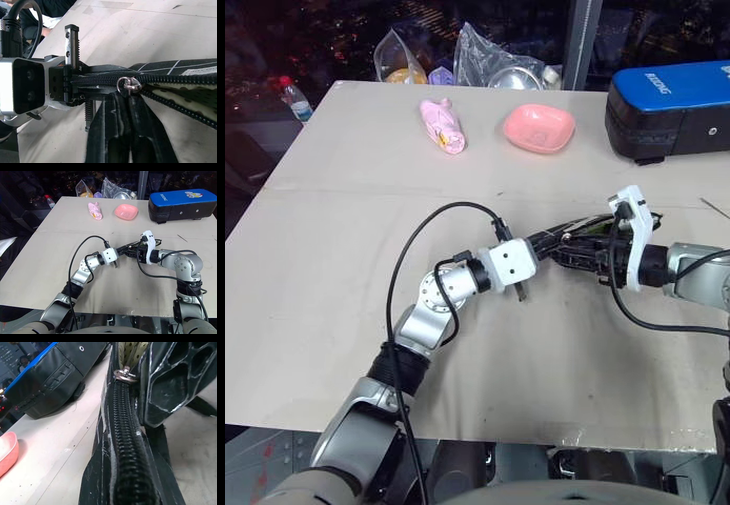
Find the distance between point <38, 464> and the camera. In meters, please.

0.265

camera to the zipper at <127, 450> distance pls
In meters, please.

0.056

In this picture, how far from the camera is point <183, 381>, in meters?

0.061

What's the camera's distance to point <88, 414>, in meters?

0.312

